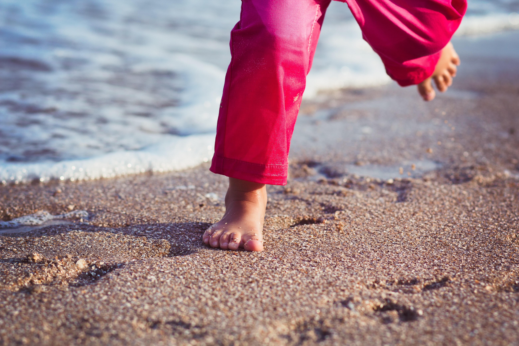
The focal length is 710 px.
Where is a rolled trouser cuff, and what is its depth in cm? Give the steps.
Position in the image: (250, 171)
Opposite edges: (211, 164), (286, 176)
Size in the image = sqrt((286 - 211)**2 + (176 - 164)**2) = 76 px
Real size ~ 8.3 cm
Distance = focal length * real size / size in the image = 710 * 8.3 / 76 = 77.5 cm
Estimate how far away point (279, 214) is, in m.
0.871
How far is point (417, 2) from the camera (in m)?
0.826
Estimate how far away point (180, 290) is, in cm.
67.8
